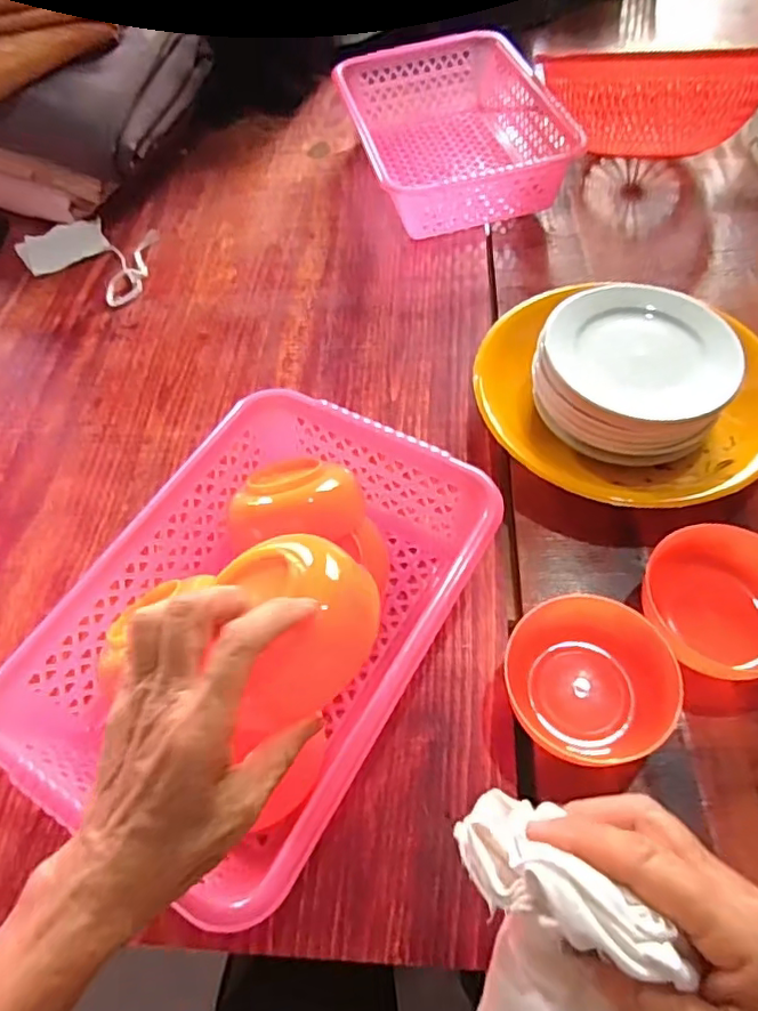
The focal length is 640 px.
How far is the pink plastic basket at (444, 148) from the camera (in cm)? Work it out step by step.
Endpoints: (374, 175), (578, 125)
Actual size ~ 24.4 cm
Size in the image = sqrt((578 - 374)**2 + (175 - 125)**2) = 210 px
Depth = focal length * actual size / size in the image = 640 * 24.4 / 210 = 74.4 cm
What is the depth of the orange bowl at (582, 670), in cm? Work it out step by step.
Endpoints: (504, 678), (682, 679)
Actual size ~ 11.5 cm
Size in the image = sqrt((682 - 504)**2 + (679 - 678)**2) = 178 px
Depth = focal length * actual size / size in the image = 640 * 11.5 / 178 = 41.3 cm
